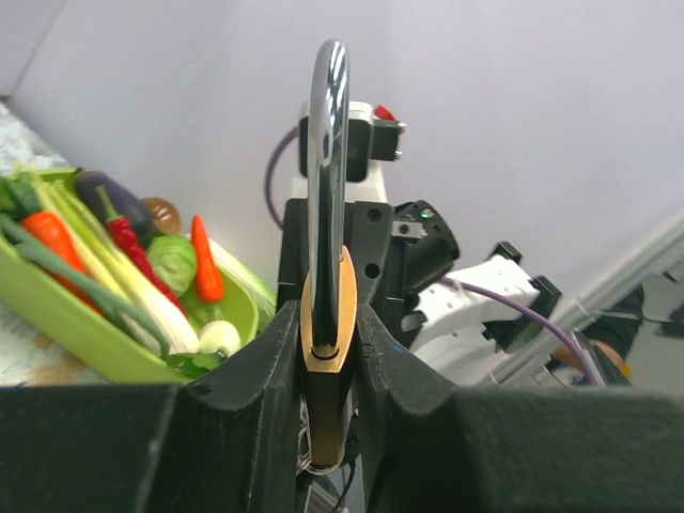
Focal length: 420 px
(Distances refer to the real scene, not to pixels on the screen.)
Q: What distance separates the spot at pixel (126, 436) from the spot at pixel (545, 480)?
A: 3.1 cm.
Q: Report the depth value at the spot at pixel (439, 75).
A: 69.4 cm.
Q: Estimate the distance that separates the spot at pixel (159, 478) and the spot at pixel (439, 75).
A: 76.2 cm.
